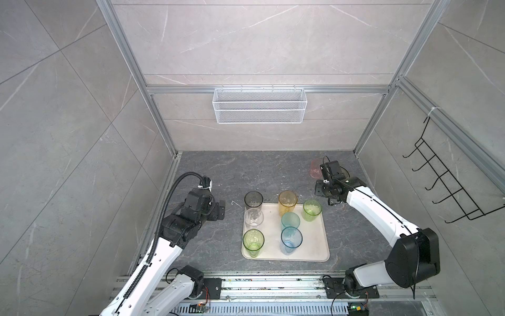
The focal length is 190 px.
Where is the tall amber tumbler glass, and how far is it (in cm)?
(288, 199), 85.6 cm
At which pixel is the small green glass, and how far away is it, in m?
(312, 208), 0.953 m
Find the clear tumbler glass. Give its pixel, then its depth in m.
(253, 217), 0.869 m
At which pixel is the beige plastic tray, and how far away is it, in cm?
(285, 238), 74.4 cm
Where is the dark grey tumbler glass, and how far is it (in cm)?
(252, 199), 85.8 cm
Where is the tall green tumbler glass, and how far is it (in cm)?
(253, 242), 84.6 cm
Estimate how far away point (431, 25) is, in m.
0.741
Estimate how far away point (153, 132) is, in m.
1.060
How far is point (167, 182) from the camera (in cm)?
112.7
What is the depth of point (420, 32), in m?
0.766
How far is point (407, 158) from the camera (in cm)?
83.5
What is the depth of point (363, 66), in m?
0.881
